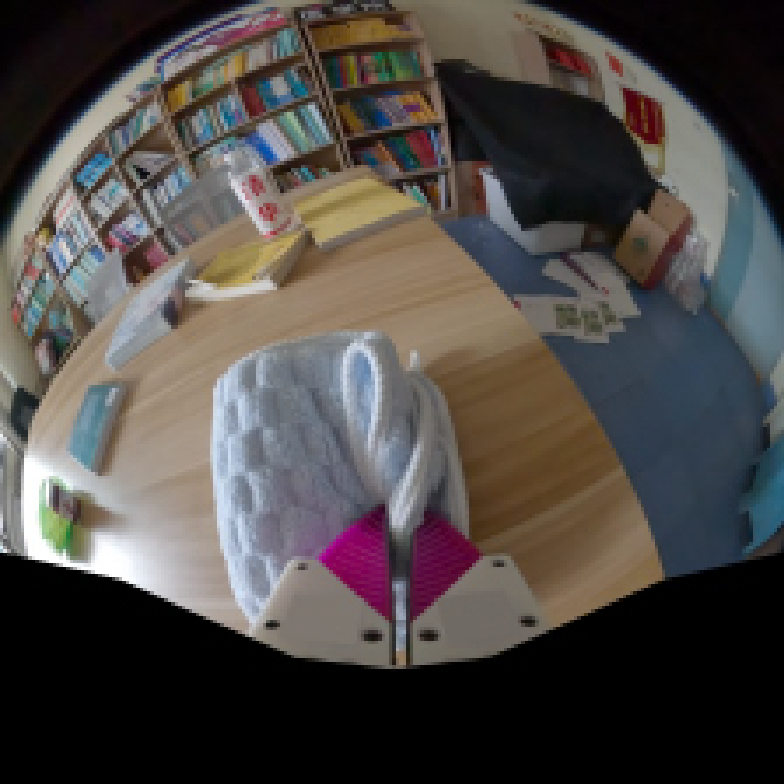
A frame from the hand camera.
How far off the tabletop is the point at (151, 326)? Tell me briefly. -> The point at (151, 326) is 3.3 centimetres above the tabletop.
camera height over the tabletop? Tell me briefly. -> The lens's height over the tabletop is 22.0 centimetres.
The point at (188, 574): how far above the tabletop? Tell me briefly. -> The point at (188, 574) is 0.0 centimetres above the tabletop.
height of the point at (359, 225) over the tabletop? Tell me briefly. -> The point at (359, 225) is 1.7 centimetres above the tabletop.
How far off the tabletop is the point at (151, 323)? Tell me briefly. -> Measured up from the tabletop, the point at (151, 323) is at 3.8 centimetres.
